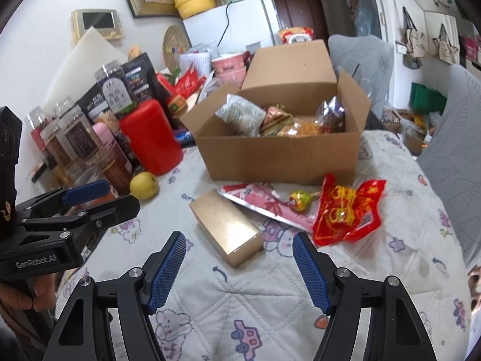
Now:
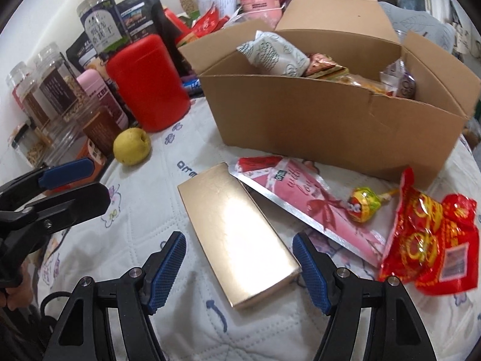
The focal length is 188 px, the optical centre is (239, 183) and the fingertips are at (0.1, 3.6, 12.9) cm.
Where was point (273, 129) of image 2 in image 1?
[242, 166]
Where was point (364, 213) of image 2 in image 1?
[298, 204]
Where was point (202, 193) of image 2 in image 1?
[204, 206]
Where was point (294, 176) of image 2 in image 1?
[256, 191]
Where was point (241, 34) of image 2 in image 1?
[217, 100]
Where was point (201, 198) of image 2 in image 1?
[205, 208]
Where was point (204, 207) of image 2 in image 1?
[207, 213]
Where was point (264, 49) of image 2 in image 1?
[232, 111]
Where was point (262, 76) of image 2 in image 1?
[233, 137]
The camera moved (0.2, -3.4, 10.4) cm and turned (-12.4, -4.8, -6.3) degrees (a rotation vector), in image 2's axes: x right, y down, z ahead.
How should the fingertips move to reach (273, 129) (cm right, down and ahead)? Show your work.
Same point in image 1: (242, 166)
Lens distortion: too large to triangulate
Depth by eye ≈ 15.7 cm
Right of the camera ≈ 3.0 cm
Down from the camera ≈ -4.7 cm
Offset = (right, down, depth) - fingertips = (3.0, -4.7, 15.7) - (0.1, 3.6, 12.9) = (2.9, -8.3, 2.8) cm
Between the fingers? no
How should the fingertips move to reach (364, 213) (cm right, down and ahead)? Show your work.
Same point in image 1: (298, 204)
Lens distortion: too large to triangulate
Depth by eye ≈ 11.0 cm
Right of the camera ≈ 8.8 cm
Down from the camera ≈ 2.1 cm
Offset = (right, down, depth) - fingertips = (8.8, 2.1, 11.0) - (0.1, 3.6, 12.9) = (8.7, -1.5, -1.9) cm
Between the fingers? no
